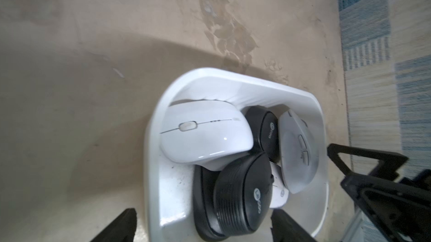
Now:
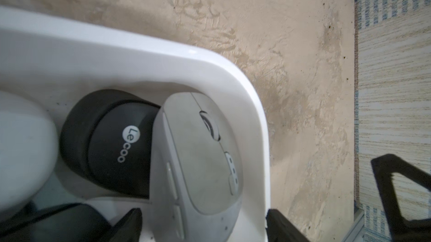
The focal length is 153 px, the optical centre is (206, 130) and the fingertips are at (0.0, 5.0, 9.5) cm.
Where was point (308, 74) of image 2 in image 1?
[321, 101]
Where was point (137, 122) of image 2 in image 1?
[273, 121]
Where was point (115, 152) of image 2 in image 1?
[267, 133]
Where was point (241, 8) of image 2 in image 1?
[290, 64]
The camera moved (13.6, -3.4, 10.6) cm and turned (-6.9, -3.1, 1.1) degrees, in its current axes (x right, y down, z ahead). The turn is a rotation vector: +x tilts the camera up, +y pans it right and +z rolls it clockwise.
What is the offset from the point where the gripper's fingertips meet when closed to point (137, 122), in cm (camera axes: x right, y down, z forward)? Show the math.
Match in image 1: (273, 121)
Lens distortion: small
Corrected for the turn = (273, 121) rotated by (6.9, 3.1, -1.1) degrees = (284, 100)
Disparity in x = 284 - 137 = 147 px
Pixels from centre = 284 - 206 = 78 px
Depth = (focal length * move right - pixels from centre * move ahead) / disparity = (153 * 13.6 - 78 * 10.6) / 147 = (2080.8 - 826.8) / 147 = 1254 / 147 = 8.5 cm
Right of the camera = (x - centre x) * depth / focal length = (137 - 206) * 8.5 / 153 = -3.8 cm
Down from the camera = (y - centre y) * depth / focal length = (122 - 130) * 8.5 / 153 = -0.4 cm
Offset = (right, down, depth) - fingertips = (-3.8, -0.4, 8.5) - (0.0, 5.0, 9.5) = (-3.8, -5.4, -1.0) cm
Between the fingers? no
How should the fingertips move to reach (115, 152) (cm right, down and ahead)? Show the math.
Match in image 1: (267, 133)
Lens distortion: small
Corrected for the turn = (267, 133) rotated by (6.9, 3.1, -1.1) degrees = (277, 113)
Disparity in x = 277 - 115 = 162 px
Pixels from centre = 277 - 206 = 71 px
Depth = (focal length * move right - pixels from centre * move ahead) / disparity = (153 * 13.6 - 71 * 10.6) / 162 = (2080.8 - 752.6) / 162 = 1328.2 / 162 = 8.2 cm
Right of the camera = (x - centre x) * depth / focal length = (115 - 206) * 8.2 / 153 = -4.9 cm
Down from the camera = (y - centre y) * depth / focal length = (152 - 130) * 8.2 / 153 = 1.2 cm
Offset = (right, down, depth) - fingertips = (-4.9, 1.2, 8.2) - (0.0, 5.0, 9.5) = (-4.9, -3.8, -1.3) cm
Between the fingers? no
